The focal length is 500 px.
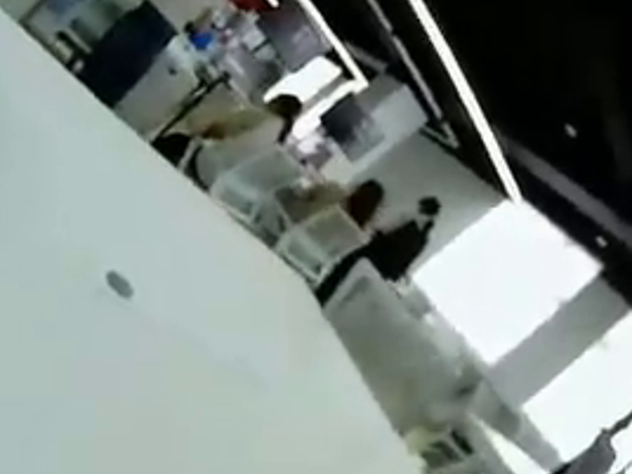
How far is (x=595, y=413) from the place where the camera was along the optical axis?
156.01 inches

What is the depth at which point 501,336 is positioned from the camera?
493.1 centimetres

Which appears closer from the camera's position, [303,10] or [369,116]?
[303,10]

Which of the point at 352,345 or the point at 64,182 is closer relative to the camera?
the point at 64,182

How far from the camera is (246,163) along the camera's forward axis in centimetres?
277.2

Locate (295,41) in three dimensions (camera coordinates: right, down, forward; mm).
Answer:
(-188, -1368, 3328)

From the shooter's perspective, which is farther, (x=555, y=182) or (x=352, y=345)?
(x=555, y=182)

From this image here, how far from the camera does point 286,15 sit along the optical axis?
3.14 meters

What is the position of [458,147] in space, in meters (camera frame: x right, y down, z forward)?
(1.872, -1.228, 6.455)

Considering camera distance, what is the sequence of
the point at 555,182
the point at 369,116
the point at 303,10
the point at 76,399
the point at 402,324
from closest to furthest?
the point at 76,399, the point at 402,324, the point at 303,10, the point at 369,116, the point at 555,182

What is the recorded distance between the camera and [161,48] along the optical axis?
257.0cm

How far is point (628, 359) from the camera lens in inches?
159.94

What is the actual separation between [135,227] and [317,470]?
411 mm

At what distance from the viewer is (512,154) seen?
16.447 ft

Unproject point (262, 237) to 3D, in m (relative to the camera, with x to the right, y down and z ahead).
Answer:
(-0.350, -0.003, 3.280)

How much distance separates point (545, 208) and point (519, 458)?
3.71m

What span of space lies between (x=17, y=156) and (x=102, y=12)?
2.57 meters

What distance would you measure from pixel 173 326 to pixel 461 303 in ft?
17.00

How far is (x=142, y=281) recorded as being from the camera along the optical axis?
0.59 meters

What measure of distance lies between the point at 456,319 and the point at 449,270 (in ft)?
2.19

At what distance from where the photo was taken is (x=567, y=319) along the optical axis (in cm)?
465.5

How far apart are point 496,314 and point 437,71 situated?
292.5 centimetres

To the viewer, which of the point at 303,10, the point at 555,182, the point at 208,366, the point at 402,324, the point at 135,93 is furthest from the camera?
the point at 555,182
